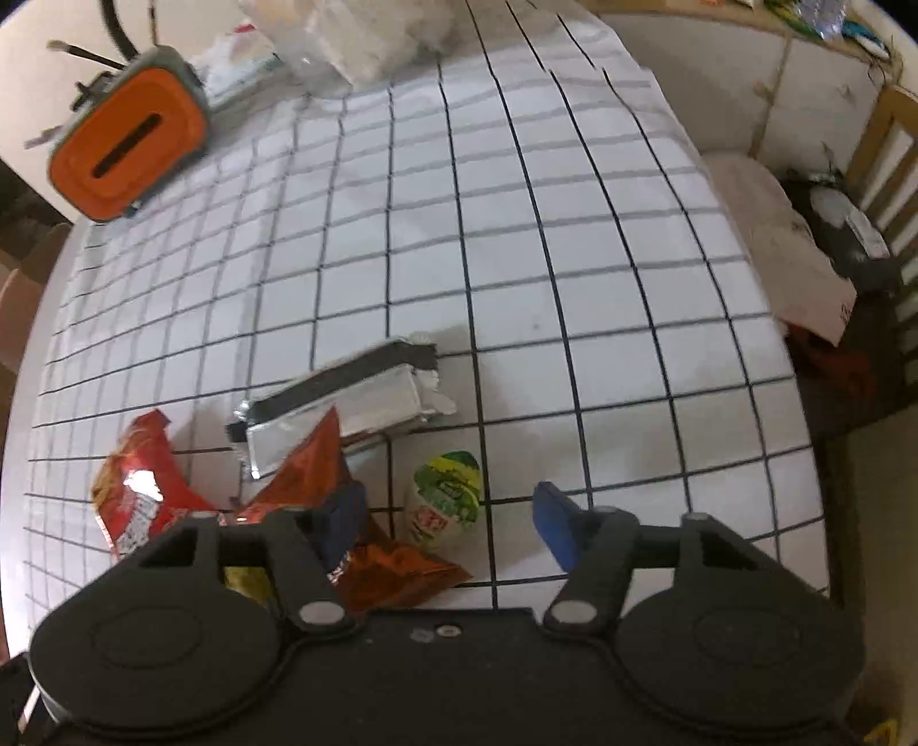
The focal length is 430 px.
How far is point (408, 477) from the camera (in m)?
0.206
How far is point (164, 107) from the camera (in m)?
0.293
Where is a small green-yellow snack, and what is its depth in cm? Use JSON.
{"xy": [444, 490], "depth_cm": 18.4}
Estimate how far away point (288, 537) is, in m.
0.079
